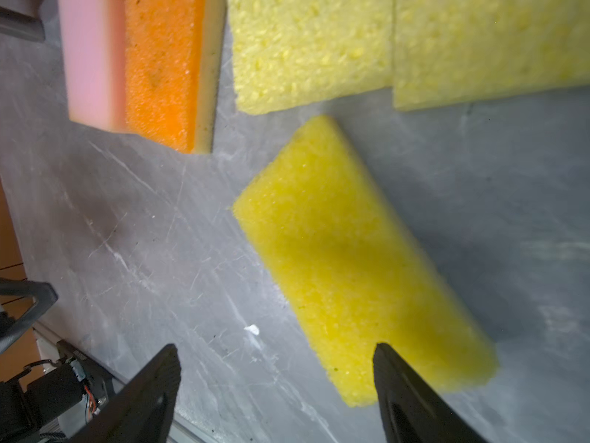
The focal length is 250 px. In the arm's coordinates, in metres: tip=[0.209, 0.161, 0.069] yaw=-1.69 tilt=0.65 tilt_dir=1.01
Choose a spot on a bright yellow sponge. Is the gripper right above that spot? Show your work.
Bright yellow sponge: at (366, 292)
Spot straight below the gripper: (312, 312)
Error right in the image ≈ 0.024 m
Error up in the image ≈ 0.016 m
Image right, in the arm's axes = (cos(yaw), sin(yaw)) = (cos(-1.69), sin(-1.69)) = (-0.119, -0.993)
Image up, in the arm's axes = (-sin(yaw), cos(yaw)) = (0.993, -0.119)
Move = error right * image right + error up * image up = 0.024 * (-0.119, -0.993) + 0.016 * (0.993, -0.119) = (0.013, -0.026) m
Goal = tip + move = (0.209, 0.161) + (0.013, -0.026) = (0.222, 0.135) m
Distance to move = sqrt(0.013^2 + (-0.026)^2) = 0.029 m
Lined up (within 0.02 m)? 0.029 >= 0.02, so no
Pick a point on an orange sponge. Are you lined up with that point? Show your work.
Orange sponge: at (174, 30)
Spot straight below the gripper: (312, 312)
Error right in the image ≈ -0.089 m
Error up in the image ≈ 0.135 m
Image right, in the arm's axes = (cos(yaw), sin(yaw)) = (cos(-1.69), sin(-1.69)) = (-0.119, -0.993)
Image up, in the arm's axes = (-sin(yaw), cos(yaw)) = (0.993, -0.119)
Move = error right * image right + error up * image up = -0.089 * (-0.119, -0.993) + 0.135 * (0.993, -0.119) = (0.145, 0.072) m
Goal = tip + move = (0.209, 0.161) + (0.145, 0.072) = (0.354, 0.233) m
Distance to move = sqrt(0.145^2 + 0.072^2) = 0.162 m
Lined up (within 0.02 m)? 0.162 >= 0.02, so no
